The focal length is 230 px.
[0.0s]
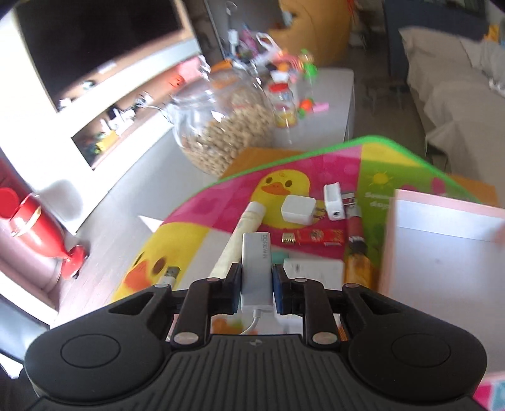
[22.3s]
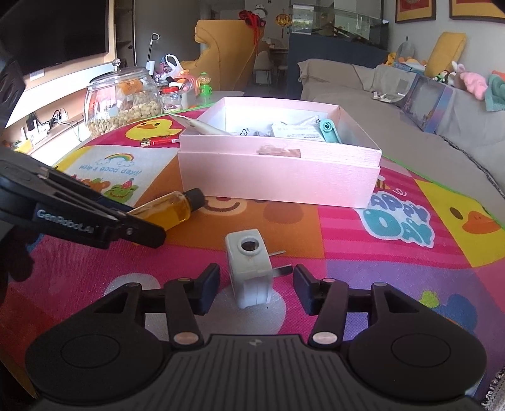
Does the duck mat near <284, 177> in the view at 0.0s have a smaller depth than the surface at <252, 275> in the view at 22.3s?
no
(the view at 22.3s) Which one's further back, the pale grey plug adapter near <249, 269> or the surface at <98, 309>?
the pale grey plug adapter near <249, 269>
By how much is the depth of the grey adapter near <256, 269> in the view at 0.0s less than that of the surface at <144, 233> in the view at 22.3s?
33 millimetres
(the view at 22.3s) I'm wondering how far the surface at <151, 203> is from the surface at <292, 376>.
178 millimetres
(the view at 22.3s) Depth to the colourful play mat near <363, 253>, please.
189 millimetres
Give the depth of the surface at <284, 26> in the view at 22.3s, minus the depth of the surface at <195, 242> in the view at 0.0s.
3719 millimetres
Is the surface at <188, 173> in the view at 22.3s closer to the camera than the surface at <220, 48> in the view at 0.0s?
yes
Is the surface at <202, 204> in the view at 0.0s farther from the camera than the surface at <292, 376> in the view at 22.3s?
yes
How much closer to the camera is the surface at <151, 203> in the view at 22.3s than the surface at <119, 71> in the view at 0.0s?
1311 millimetres
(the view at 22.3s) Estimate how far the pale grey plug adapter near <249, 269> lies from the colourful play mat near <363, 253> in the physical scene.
123 millimetres
